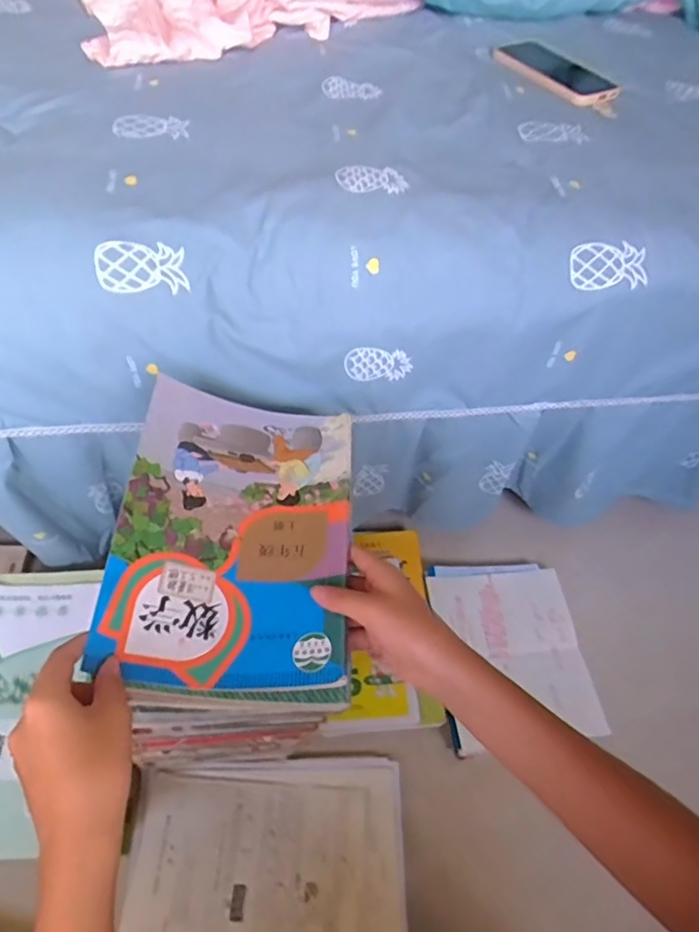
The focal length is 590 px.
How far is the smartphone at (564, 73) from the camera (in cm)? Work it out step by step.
Opposite edges: (503, 45), (610, 102)
Physical size across the line of sight ≈ 15.9 cm
Size in the image = sqrt((610 - 503)^2 + (102 - 45)^2) = 121 px
Distance from the camera = focal length * physical size / size in the image = 590 * 15.9 / 121 = 77.5 cm
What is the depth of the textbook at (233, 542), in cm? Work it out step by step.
Opposite edges: (162, 373), (162, 705)
Physical size across the line of sight ≈ 27.1 cm
Size in the image = 705 - 373 = 332 px
Distance from the camera = focal length * physical size / size in the image = 590 * 27.1 / 332 = 48.2 cm
